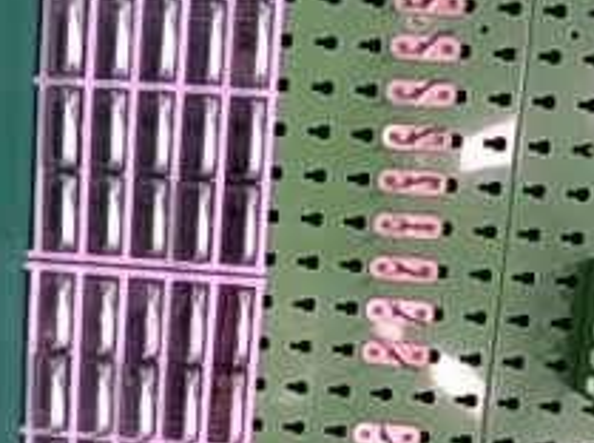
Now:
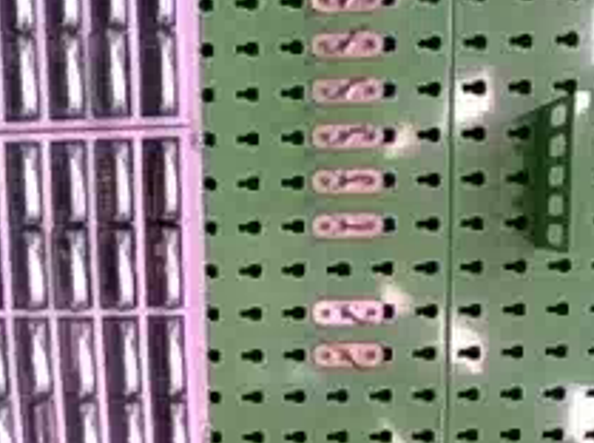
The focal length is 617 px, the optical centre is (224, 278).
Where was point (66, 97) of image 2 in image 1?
[150, 239]
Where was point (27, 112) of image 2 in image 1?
[109, 247]
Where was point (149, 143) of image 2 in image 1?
[225, 289]
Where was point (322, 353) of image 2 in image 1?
out of view
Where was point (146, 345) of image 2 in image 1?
out of view
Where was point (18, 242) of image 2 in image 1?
[89, 369]
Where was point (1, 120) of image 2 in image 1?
[83, 252]
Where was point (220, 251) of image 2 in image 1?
[271, 366]
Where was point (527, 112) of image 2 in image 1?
[577, 262]
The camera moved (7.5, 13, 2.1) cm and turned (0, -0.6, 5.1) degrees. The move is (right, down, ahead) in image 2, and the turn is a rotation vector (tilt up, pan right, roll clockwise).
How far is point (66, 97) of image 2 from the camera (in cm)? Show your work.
In image 1: (150, 239)
Lens distortion: small
Corrected for the turn = (150, 239) rotated by (0, 0.6, -5.1) degrees = (153, 245)
Parallax in y = 245 - 97 = 148 px
Pixels from centre = 245 - 278 = -33 px
Depth = (focal length * move down - pixels from centre * move ahead) / parallax = (617 * 13 - (-33) * 2.1) / 148 = (8021 - (-69.3)) / 148 = 8090.3 / 148 = 54.7 cm
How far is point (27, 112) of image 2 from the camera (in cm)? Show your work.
In image 1: (109, 247)
Lens distortion: small
Corrected for the turn = (109, 247) rotated by (0, 0.6, -5.1) degrees = (113, 257)
Parallax in y = 257 - 112 = 145 px
Pixels from centre = 257 - 278 = -21 px
Depth = (focal length * move down - pixels from centre * move ahead) / parallax = (617 * 13 - (-21) * 2.1) / 145 = (8021 - (-44.1)) / 145 = 8065.1 / 145 = 55.6 cm
